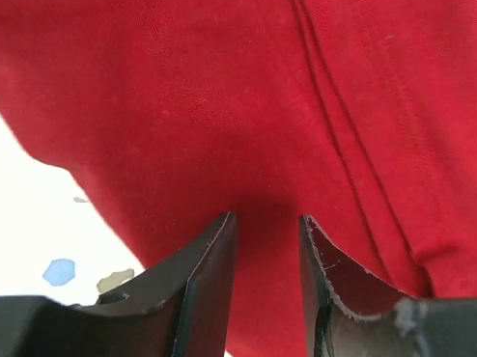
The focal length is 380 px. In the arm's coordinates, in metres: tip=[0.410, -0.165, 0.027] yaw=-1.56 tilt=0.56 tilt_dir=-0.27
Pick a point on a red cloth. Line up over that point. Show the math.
Red cloth: pixel (378, 79)
Spot straight below the gripper: (263, 211)
Gap right in the picture ~ 0.046 m
Gap up in the picture ~ 0.054 m
Picture right, in the arm's axes = (cos(yaw), sin(yaw)) = (cos(-1.56), sin(-1.56)) = (0.011, -1.000)
Picture up, in the arm's axes = (-sin(yaw), cos(yaw)) = (1.000, 0.011)
Move = gap right * picture right + gap up * picture up = 0.046 * (0.011, -1.000) + 0.054 * (1.000, 0.011) = (0.055, -0.045) m
New position = tip + move = (0.410, -0.165) + (0.055, -0.045) = (0.465, -0.210) m
Length of the move = sqrt(0.055**2 + (-0.045)**2) = 0.071 m
Lined up before the move (within 0.02 m)? 0.071 >= 0.02, so no
